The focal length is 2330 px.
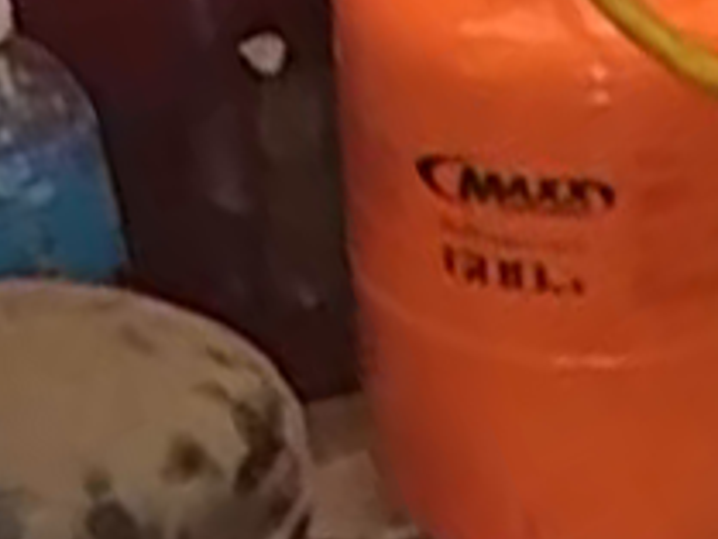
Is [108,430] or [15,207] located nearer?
[108,430]

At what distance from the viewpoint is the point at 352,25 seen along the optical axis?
0.822 m

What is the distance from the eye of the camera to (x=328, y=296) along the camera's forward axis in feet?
3.319

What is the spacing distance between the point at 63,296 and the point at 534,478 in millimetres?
179

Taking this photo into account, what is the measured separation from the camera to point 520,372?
825mm

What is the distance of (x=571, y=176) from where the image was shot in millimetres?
785

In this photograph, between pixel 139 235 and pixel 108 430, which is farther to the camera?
pixel 139 235

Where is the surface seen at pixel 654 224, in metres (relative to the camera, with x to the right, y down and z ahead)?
(0.100, -0.015, 0.789)

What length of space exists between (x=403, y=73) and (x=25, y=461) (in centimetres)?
17.8

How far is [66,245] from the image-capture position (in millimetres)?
884

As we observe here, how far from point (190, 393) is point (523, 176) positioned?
5.24 inches

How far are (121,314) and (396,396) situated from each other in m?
0.141

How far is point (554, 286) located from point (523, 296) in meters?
0.012

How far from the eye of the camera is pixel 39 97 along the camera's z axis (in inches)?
33.96

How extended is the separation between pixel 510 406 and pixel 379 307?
0.075 m

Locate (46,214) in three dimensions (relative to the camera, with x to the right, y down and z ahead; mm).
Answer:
(-115, -21, 872)

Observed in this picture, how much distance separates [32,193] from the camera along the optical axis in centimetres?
86.7

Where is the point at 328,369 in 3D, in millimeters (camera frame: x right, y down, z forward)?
(-13, 44, 1030)

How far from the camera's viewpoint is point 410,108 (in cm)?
79.2

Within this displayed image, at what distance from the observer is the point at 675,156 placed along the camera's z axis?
78.5 centimetres
